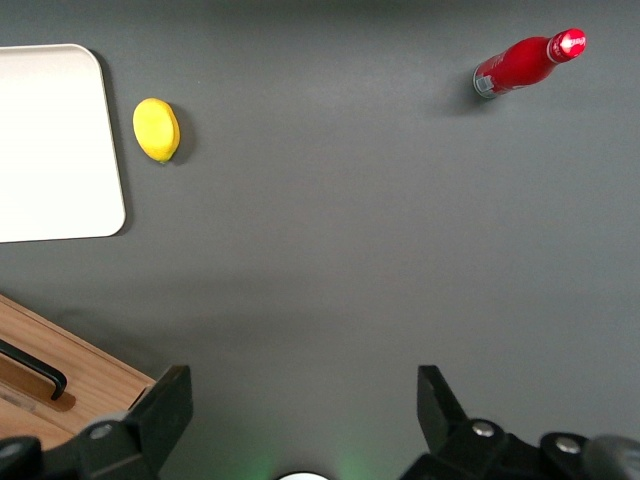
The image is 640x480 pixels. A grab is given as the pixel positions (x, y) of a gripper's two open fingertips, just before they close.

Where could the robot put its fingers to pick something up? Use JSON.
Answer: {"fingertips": [[132, 130], [191, 134]]}

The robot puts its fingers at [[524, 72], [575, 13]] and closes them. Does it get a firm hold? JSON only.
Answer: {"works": true}

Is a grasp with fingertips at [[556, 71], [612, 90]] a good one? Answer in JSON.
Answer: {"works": false, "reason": "finger_hits_object"}

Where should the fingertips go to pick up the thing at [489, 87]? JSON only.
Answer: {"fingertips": [[539, 31], [552, 78]]}

